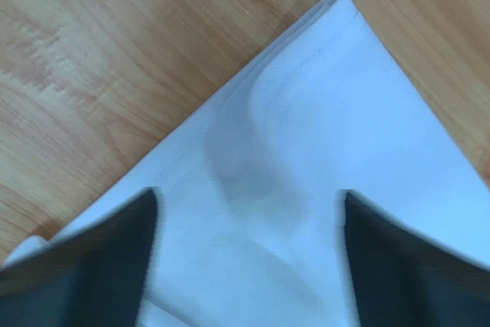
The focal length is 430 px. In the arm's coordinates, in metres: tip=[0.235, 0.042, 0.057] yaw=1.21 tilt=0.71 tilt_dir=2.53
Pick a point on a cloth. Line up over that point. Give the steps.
Cloth: pixel (316, 127)
Going straight down, the gripper lands at: (228, 168)
Error right in the image: about 0.041 m
Error up in the image: about 0.018 m
Image right, in the arm's axes = (cos(yaw), sin(yaw)) = (cos(1.21), sin(1.21)) = (0.353, 0.936)
Image up, in the arm's axes = (-sin(yaw), cos(yaw)) = (-0.936, 0.353)
Move = error right * image right + error up * image up = 0.041 * (0.353, 0.936) + 0.018 * (-0.936, 0.353) = (-0.002, 0.045) m
Target = tip + move = (0.235, 0.042) + (-0.002, 0.045) = (0.233, 0.087) m
Length of the move = sqrt((-0.002)^2 + 0.045^2) = 0.045 m
Already lined up (within 0.02 m)? 0.045 >= 0.02, so no
